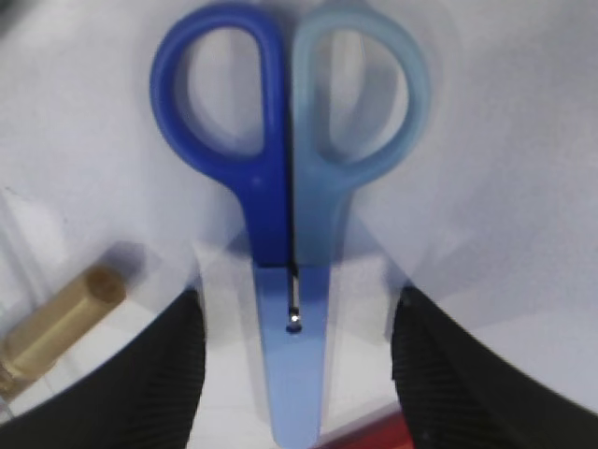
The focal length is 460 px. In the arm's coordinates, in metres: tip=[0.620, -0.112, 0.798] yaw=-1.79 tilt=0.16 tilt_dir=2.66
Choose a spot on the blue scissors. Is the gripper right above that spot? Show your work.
Blue scissors: at (291, 201)
Spot straight below the gripper: (296, 303)
Offset right in the image ~ -0.001 m
Offset up in the image ~ 0.035 m
Image right, in the arm's axes = (cos(yaw), sin(yaw)) = (cos(-1.79), sin(-1.79)) = (-0.217, -0.976)
Image up, in the arm's axes = (-sin(yaw), cos(yaw)) = (0.976, -0.217)
Move = offset right * image right + offset up * image up = -0.001 * (-0.217, -0.976) + 0.035 * (0.976, -0.217) = (0.034, -0.007) m
New position = tip + move = (0.620, -0.112) + (0.034, -0.007) = (0.654, -0.119) m
Length of the move = sqrt(0.034**2 + (-0.007)**2) = 0.035 m
Lined up (within 0.02 m)? 0.035 >= 0.02, so no
